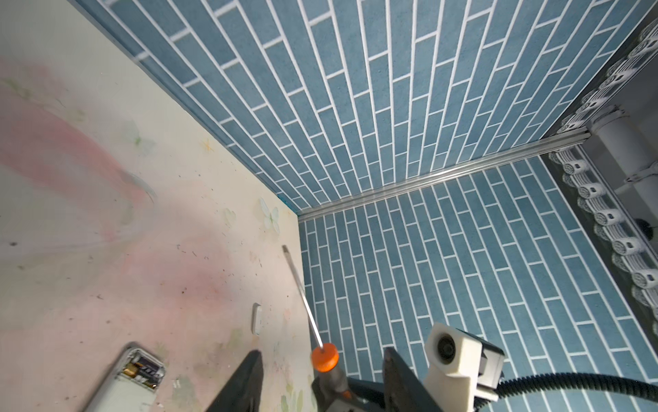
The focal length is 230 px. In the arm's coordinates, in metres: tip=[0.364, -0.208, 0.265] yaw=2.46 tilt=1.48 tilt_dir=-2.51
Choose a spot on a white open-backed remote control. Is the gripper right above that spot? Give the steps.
White open-backed remote control: at (121, 392)
Going straight down, the gripper lands: left of the image
Offset right in the image ≈ 0.087 m
Offset up in the image ≈ 0.031 m
Image right, in the arm's axes = (cos(yaw), sin(yaw)) = (cos(2.46), sin(2.46)) = (-0.777, 0.630)
Image up, in the arm's axes = (-sin(yaw), cos(yaw)) = (-0.630, -0.777)
Move = offset right × image right + offset up × image up = 0.087 × (-0.777, 0.630) + 0.031 × (-0.630, -0.777) = (-0.087, 0.031) m
New position = tip + move = (0.364, -0.208) + (-0.087, 0.031) = (0.277, -0.177) m
Length of the move = √((-0.087)² + 0.031²) = 0.092 m
Lined up (within 0.02 m)? 0.092 ≥ 0.02, so no
